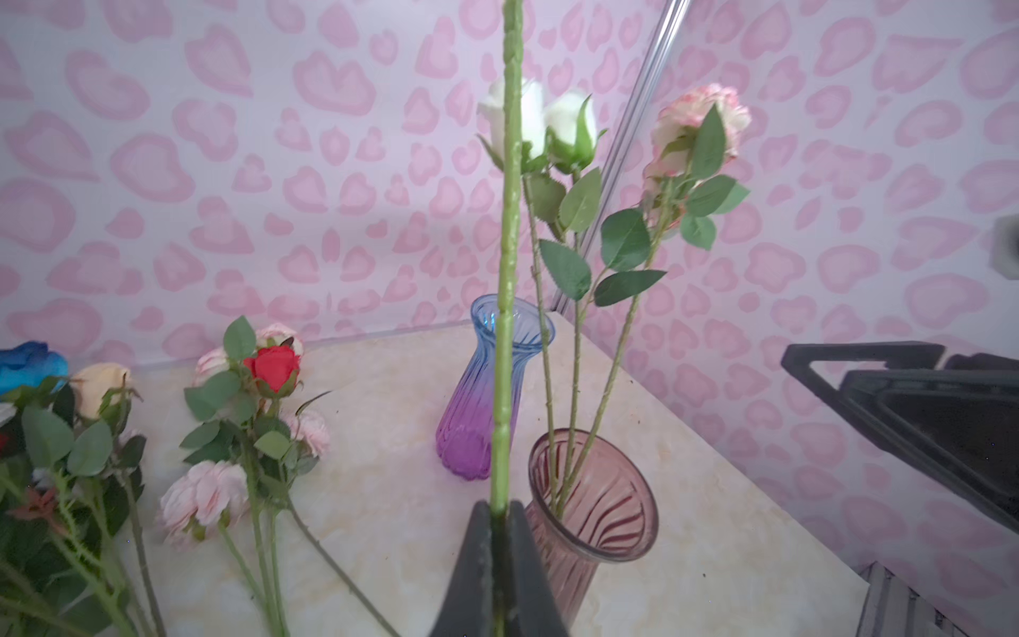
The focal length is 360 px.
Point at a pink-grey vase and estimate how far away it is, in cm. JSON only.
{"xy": [606, 529], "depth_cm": 27.4}
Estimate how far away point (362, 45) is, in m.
0.47
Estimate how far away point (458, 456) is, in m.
0.46
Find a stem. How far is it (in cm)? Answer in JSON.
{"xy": [292, 509], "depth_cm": 37.9}
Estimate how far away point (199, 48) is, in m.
0.39
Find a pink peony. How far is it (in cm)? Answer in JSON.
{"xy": [305, 425], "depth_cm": 41.5}
